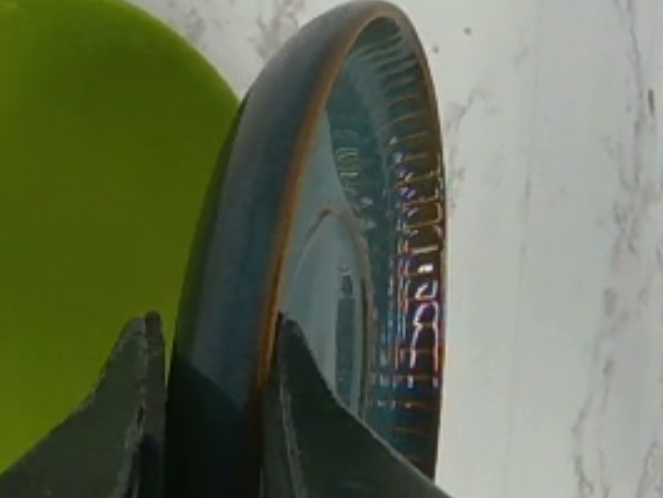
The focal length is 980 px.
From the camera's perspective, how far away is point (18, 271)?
0.211m

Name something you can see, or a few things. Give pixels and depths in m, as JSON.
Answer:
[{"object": "teal plate", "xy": [359, 193], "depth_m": 0.218}]

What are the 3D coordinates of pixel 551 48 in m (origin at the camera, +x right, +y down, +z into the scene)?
(0.092, -0.085, 0.424)

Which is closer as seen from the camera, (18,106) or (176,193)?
(18,106)

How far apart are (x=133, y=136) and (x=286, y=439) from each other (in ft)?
0.467

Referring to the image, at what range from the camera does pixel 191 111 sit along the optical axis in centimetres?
23.3

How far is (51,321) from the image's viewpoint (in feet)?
0.714

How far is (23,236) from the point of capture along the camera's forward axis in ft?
0.694

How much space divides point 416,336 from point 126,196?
7.6 centimetres

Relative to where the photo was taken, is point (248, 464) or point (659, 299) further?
point (659, 299)

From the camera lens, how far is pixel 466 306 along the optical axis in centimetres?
37.5

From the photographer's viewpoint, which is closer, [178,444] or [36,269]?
[178,444]

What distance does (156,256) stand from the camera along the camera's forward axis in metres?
0.236

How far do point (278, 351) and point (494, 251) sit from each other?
0.896 feet

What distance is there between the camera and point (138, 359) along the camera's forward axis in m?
0.123

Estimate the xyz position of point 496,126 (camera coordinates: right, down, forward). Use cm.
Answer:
(6.4, -4.8, 39.1)

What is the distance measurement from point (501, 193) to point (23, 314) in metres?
0.228

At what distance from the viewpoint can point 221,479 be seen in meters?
0.112
